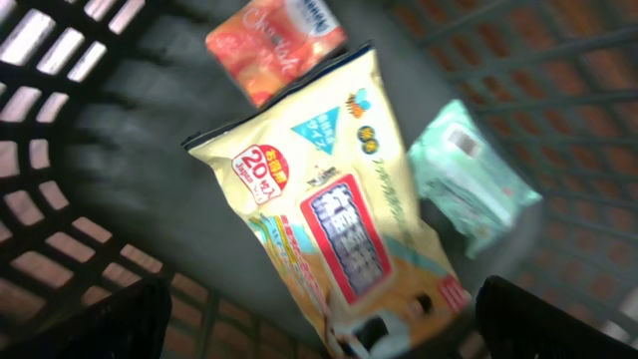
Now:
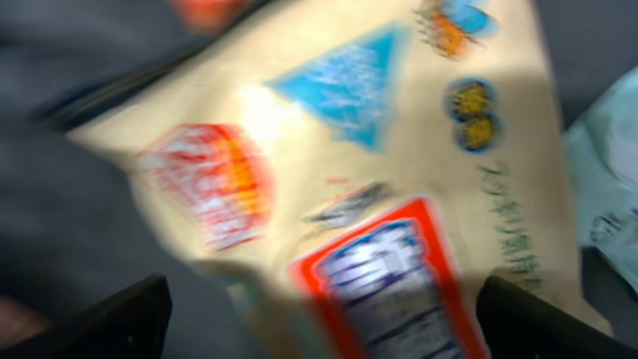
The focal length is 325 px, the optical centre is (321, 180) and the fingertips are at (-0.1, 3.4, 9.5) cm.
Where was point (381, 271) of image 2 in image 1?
[336, 205]
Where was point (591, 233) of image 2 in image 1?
[424, 191]
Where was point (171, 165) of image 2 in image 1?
[244, 163]
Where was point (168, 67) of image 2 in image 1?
[242, 121]
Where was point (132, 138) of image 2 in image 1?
[225, 152]
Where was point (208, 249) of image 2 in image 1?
[259, 202]
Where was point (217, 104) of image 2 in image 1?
[265, 136]
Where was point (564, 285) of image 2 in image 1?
[411, 211]
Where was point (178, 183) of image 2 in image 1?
[245, 172]
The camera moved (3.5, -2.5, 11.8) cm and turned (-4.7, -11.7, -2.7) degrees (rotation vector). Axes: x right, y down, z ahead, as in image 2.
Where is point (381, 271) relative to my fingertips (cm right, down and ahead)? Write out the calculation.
Same point in image 1: (336, 205)
Lens distortion: small
Without the rotation = (336, 205) rotated by (4.7, 11.7, 2.7) degrees = (403, 181)
Shift in y = 181 - 271 = -90 px
Pixels from centre = 181 - 180 = 1 px
Depth = (focal length * move down - pixels from centre * move ahead) / shift = (325 * (-2.5) - 1 * 11.8) / (-90) = (-812.5 - 11.8) / (-90) = -824.3 / (-90) = 9.2 cm
Right of the camera = (x - centre x) * depth / focal length = (381 - 321) * 9.2 / 325 = 1.7 cm
Down from the camera = (y - centre y) * depth / focal length = (271 - 180) * 9.2 / 325 = 2.6 cm
From the fingertips = (right, down, depth) - fingertips = (1.7, 2.6, 9.2) - (-0.1, 3.4, 9.5) = (1.8, -0.8, -0.3) cm
Between the fingers? yes
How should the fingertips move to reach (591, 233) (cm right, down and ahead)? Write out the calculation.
Same point in image 1: (424, 191)
Lens distortion: small
Without the rotation = (424, 191) rotated by (4.7, 11.7, 2.7) degrees = (503, 171)
Shift in x = 503 - 591 = -88 px
Pixels from centre = 503 - 321 = 182 px
Depth = (focal length * move right - pixels from centre * move ahead) / shift = (325 * 3.5 - 182 * 11.8) / (-88) = (1137.5 - 2147.6) / (-88) = -1010.1 / (-88) = 11.5 cm
Right of the camera = (x - centre x) * depth / focal length = (591 - 321) * 11.5 / 325 = 9.6 cm
Down from the camera = (y - centre y) * depth / focal length = (233 - 180) * 11.5 / 325 = 1.9 cm
From the fingertips = (right, down, depth) - fingertips = (9.6, 1.9, 11.5) - (-0.1, 3.4, 9.5) = (9.7, -1.5, 2.0) cm
Between the fingers? no
